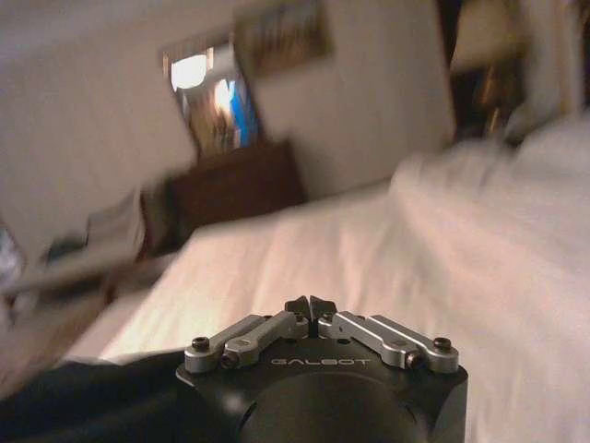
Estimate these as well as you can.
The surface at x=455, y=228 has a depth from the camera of 107cm.
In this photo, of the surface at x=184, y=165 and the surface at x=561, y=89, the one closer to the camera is the surface at x=561, y=89.
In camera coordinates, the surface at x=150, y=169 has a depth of 345cm.
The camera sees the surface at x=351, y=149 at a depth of 337cm.
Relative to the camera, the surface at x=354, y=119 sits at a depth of 329cm.
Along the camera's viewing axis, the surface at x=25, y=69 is 322cm out.
